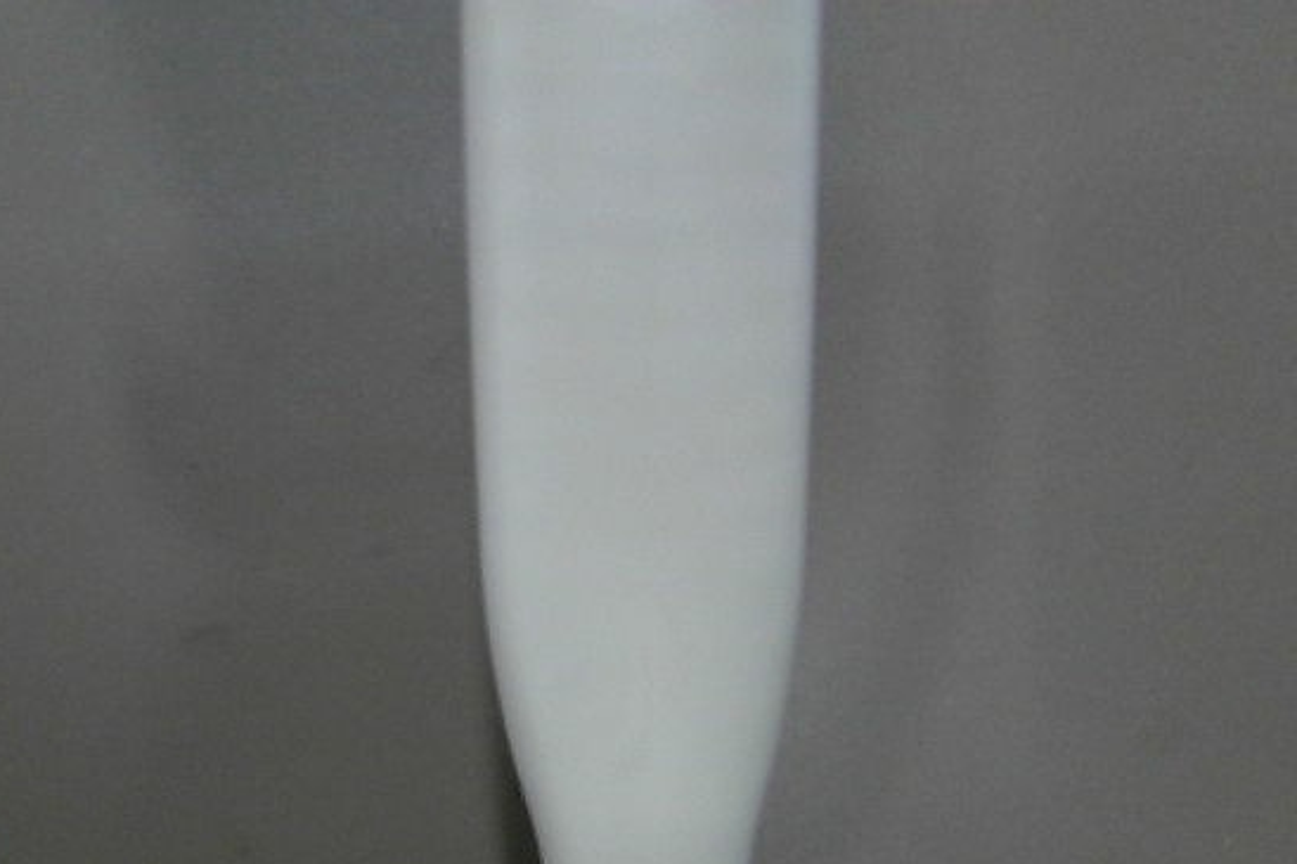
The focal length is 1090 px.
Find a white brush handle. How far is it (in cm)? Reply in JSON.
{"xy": [642, 131], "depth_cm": 13.5}
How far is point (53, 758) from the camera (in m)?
0.277
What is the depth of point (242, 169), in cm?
25.2
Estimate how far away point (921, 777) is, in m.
0.278
